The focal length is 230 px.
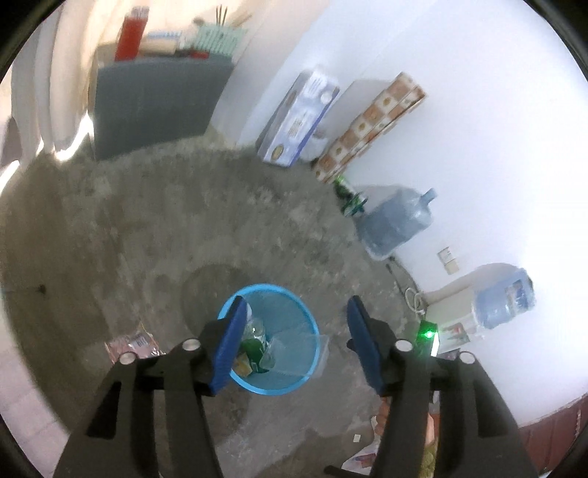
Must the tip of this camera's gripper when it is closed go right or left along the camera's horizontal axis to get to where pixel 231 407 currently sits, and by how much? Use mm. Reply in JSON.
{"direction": "left", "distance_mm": 170}

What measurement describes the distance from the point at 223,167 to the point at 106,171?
0.506 meters

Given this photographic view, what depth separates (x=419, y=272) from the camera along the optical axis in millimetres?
1274

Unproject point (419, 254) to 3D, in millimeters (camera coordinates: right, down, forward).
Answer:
(764, 40, 1232)

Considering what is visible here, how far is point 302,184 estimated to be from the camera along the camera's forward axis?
1.145m

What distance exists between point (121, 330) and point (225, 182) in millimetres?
668

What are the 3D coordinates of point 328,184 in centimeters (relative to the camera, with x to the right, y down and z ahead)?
(20.5, -37.6, 129.6)

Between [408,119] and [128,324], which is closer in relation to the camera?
[128,324]

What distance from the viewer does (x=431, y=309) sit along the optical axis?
4.018ft

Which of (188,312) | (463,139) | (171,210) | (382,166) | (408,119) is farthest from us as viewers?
(382,166)

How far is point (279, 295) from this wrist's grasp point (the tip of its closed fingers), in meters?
0.401

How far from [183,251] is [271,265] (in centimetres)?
31.3

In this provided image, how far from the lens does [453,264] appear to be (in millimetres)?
1110

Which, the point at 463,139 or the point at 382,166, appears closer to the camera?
the point at 463,139

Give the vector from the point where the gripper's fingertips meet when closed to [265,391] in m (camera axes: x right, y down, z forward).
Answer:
(-0.055, 0.252, 0.254)

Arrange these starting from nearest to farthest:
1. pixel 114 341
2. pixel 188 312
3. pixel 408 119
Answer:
pixel 114 341 < pixel 188 312 < pixel 408 119

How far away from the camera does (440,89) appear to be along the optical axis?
0.764 meters

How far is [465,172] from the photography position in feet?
2.880

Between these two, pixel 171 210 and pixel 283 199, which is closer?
pixel 171 210

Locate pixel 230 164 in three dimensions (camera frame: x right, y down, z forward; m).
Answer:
(-0.278, -0.369, 0.933)

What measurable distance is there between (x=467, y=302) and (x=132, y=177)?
1.707 metres

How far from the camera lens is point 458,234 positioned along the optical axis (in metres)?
1.031

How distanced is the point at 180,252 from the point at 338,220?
0.806 metres

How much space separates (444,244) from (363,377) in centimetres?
87.1

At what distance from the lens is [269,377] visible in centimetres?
48.9

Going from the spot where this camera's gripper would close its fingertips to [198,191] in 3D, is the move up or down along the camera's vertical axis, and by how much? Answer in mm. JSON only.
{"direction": "up", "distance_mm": 245}

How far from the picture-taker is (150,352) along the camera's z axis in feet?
1.490
